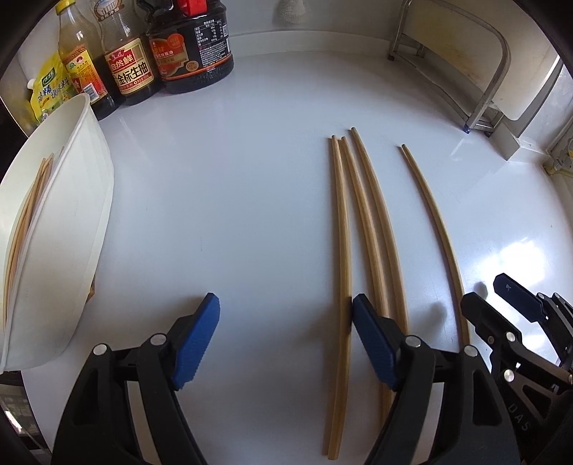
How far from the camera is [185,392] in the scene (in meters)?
0.098

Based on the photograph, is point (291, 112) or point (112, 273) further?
point (291, 112)

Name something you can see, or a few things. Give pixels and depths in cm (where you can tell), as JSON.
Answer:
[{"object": "white tray", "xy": [77, 222]}, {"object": "white counter", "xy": [233, 200], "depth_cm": 14.5}]

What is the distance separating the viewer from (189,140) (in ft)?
0.555

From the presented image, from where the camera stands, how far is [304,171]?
6.06 inches

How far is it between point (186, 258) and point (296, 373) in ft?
0.316

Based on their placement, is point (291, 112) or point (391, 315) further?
point (291, 112)

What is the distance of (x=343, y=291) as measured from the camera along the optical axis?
0.122m

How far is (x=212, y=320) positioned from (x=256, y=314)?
1.00 inches

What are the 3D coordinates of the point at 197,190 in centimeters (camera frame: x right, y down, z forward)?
(-6.4, -3.6, 14.8)

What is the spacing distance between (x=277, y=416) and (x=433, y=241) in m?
0.155

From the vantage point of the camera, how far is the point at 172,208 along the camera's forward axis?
0.468 ft

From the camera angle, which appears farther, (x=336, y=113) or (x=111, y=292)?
(x=336, y=113)

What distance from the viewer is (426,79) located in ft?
0.685

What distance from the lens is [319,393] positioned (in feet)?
0.329

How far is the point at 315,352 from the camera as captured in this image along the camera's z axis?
110 mm

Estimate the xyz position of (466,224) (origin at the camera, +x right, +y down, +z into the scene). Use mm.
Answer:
(154, -13, 141)

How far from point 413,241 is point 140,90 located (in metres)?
0.350
